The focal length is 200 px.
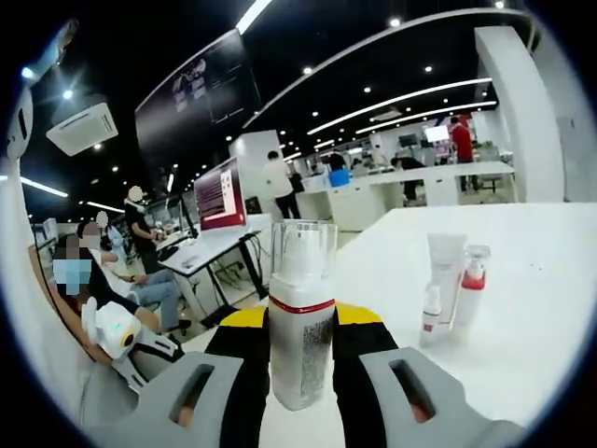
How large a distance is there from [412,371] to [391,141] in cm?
612.4

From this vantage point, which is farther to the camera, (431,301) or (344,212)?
(344,212)

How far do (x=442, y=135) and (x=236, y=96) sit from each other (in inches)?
207.72

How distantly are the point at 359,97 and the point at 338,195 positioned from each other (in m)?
2.892

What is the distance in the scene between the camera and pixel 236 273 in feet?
7.551

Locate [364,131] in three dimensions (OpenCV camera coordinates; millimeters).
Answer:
(1864, -2617, 5141)

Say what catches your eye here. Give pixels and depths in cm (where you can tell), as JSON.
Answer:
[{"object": "spray bottle", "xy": [300, 322], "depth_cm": 8.2}, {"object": "white worktop", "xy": [542, 280]}]

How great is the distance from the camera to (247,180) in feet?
16.043

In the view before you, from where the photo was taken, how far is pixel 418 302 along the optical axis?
1.110 ft

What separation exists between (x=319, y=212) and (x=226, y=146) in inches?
127.00

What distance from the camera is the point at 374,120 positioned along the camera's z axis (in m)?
4.984

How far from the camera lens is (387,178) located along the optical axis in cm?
272.2

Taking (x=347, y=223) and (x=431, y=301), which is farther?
(x=347, y=223)

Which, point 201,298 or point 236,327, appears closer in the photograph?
point 236,327

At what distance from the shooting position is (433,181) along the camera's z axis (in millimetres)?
1883

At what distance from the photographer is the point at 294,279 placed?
0.084 m

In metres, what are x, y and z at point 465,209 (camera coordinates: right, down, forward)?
(0.781, -0.053, 0.695)

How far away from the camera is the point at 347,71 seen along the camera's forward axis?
2828 mm
